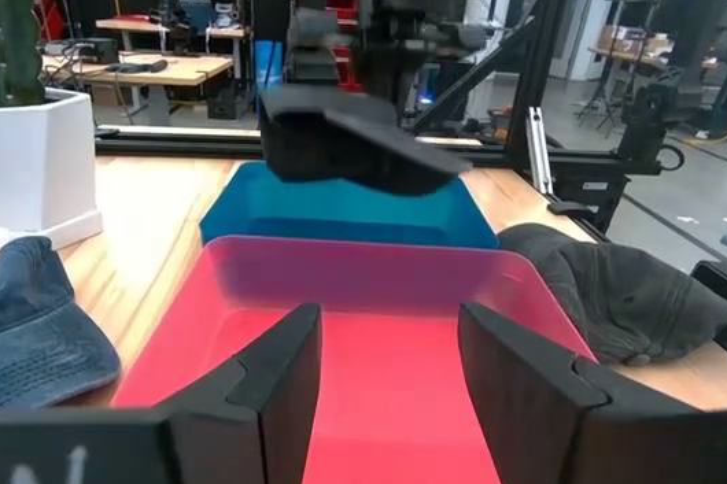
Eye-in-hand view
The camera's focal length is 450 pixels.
Measured horizontally, which is nearer the right border of the photo: the grey hat @ <645, 313> or the denim hat @ <11, 350>?
the grey hat
Would it be wrong to say the gripper is to the left of the denim hat @ <11, 350> in the wrist camera image?
yes
In the camera image, which side of the grey hat @ <645, 313>, left or right, is the one farther from the gripper?
right
